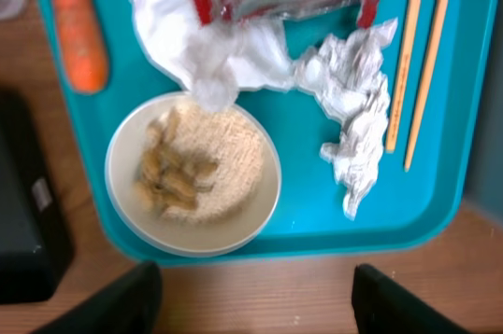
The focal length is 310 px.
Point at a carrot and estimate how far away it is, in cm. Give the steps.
Pixel: (85, 64)
Edges: (60, 49), (103, 42)
Apparent size = sqrt((103 - 60)^2 + (49 - 42)^2) = 44 px
True size: about 2.7 cm
Depth = focal length * true size / apparent size = 310 * 2.7 / 44 = 19.0 cm
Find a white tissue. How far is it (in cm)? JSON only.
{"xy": [338, 74], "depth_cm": 21.2}
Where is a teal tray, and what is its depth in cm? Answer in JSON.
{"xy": [409, 205], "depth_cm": 26.7}
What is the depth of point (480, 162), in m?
0.236
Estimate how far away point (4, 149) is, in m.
0.210
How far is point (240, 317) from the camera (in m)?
0.317
